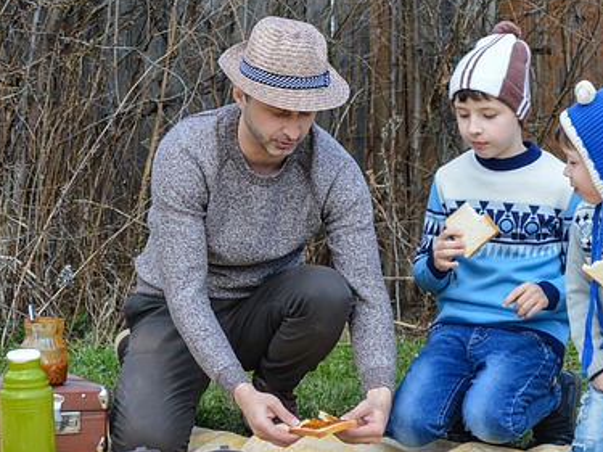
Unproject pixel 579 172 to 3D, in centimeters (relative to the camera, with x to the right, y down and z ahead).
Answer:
(73, -14, 334)

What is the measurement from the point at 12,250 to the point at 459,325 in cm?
241

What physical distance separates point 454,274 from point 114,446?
44.3 inches

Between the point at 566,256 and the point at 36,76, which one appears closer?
the point at 566,256

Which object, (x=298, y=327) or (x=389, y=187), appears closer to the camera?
(x=298, y=327)

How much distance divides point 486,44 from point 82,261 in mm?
2563

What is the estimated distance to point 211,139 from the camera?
3.71 meters

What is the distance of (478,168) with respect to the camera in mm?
3801

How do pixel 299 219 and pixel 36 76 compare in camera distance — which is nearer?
pixel 299 219

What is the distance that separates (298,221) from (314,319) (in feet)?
0.99

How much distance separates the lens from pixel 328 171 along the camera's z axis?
12.4 ft

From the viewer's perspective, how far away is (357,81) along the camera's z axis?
624 centimetres

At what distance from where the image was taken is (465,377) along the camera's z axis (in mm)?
3731

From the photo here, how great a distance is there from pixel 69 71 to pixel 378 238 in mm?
1660

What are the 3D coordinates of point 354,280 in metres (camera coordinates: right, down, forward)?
(0.16, 0.16, 3.75)

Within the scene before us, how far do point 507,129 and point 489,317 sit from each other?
0.56 meters

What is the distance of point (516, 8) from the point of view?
6180 millimetres

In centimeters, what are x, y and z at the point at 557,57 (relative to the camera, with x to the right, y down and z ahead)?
(123, -81, 614)

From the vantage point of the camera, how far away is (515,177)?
3.74 metres

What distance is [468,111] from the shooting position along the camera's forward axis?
12.2 feet

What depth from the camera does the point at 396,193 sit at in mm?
6224
